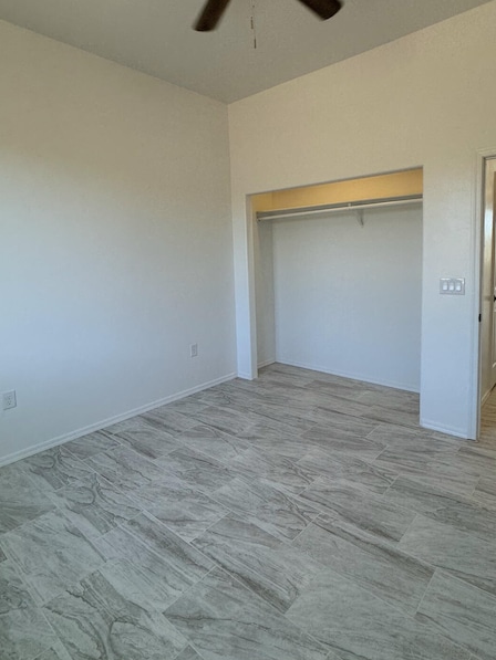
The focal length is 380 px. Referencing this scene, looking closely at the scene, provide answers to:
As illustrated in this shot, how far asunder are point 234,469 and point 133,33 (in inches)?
125

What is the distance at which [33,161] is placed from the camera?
270cm

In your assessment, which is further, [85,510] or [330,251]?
[330,251]

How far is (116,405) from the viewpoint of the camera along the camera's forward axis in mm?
3456

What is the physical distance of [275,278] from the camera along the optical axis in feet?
15.9

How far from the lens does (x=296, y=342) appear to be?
4.84 meters

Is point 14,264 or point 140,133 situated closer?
point 14,264

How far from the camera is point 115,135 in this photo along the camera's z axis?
3095mm

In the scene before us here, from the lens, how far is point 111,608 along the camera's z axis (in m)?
1.72

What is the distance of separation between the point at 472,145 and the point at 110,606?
335 centimetres

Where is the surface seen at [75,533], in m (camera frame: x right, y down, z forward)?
(-0.90, 1.06, 2.17)

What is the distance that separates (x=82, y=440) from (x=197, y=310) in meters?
1.57

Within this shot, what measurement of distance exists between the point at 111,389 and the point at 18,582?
5.40 ft

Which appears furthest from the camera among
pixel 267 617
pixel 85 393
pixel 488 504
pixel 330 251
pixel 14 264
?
pixel 330 251

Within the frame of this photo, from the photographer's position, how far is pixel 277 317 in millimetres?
4959

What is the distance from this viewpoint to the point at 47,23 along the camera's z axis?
2.46 m

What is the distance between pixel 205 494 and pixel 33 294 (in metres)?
1.87

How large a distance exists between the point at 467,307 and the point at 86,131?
3268mm

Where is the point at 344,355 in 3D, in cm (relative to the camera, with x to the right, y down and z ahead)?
(114, 27, 437)

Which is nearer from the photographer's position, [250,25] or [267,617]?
[267,617]

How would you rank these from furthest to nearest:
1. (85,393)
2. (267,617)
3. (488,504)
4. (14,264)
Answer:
(85,393)
(14,264)
(488,504)
(267,617)

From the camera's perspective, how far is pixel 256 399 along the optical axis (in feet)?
12.6

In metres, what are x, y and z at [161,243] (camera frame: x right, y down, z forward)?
(-0.82, -0.84, 3.57)
